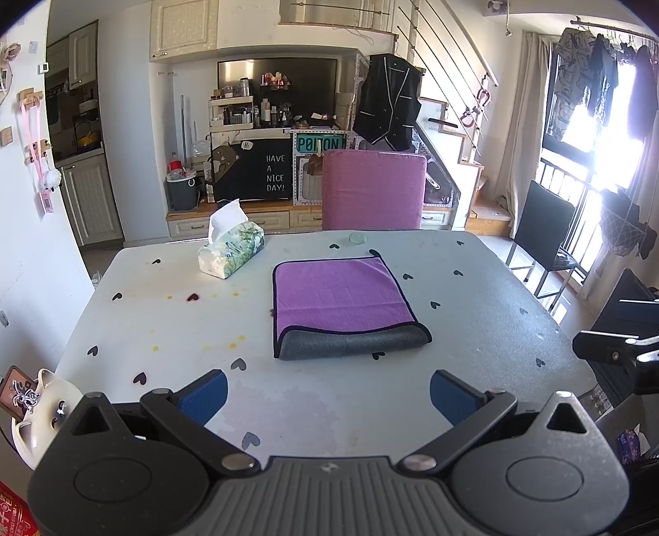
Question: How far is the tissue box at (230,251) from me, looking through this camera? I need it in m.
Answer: 0.70 metres, roughly.

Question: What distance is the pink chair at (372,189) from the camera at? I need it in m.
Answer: 2.03 metres, roughly.

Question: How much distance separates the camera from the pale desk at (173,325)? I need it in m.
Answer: 0.58 metres or so.

